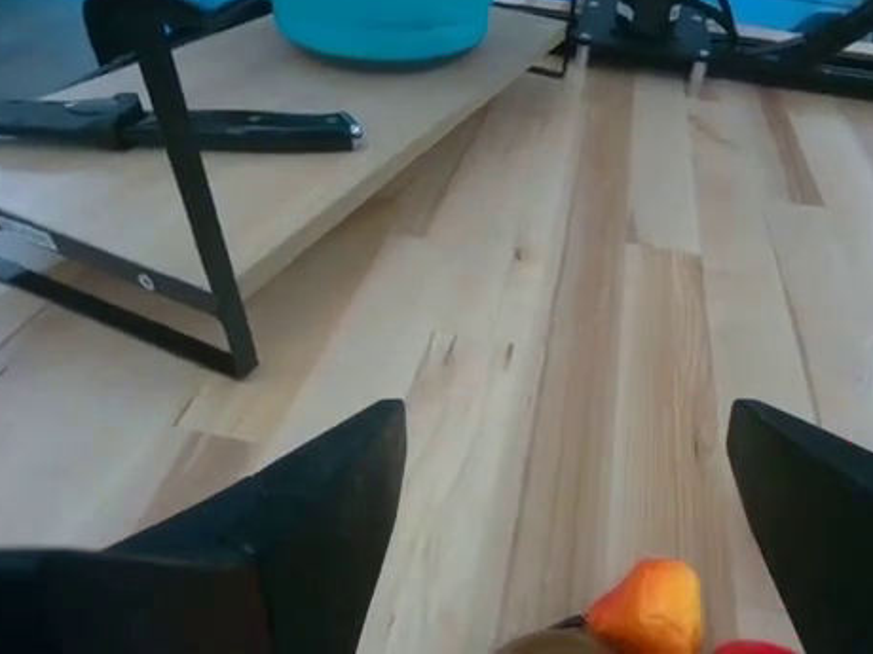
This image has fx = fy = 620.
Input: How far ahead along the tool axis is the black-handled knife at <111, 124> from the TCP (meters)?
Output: 0.21 meters
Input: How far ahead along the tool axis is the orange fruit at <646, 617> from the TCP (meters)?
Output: 0.04 meters
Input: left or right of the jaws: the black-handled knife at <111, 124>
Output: Left
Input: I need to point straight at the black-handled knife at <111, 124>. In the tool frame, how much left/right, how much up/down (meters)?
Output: 0.21 meters left; 0.04 meters up
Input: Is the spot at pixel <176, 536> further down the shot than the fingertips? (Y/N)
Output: Y
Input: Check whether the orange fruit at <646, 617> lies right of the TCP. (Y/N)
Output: Y
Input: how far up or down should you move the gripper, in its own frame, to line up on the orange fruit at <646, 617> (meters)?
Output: 0.08 meters down
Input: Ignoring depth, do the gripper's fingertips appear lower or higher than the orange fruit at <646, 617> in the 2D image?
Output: Higher
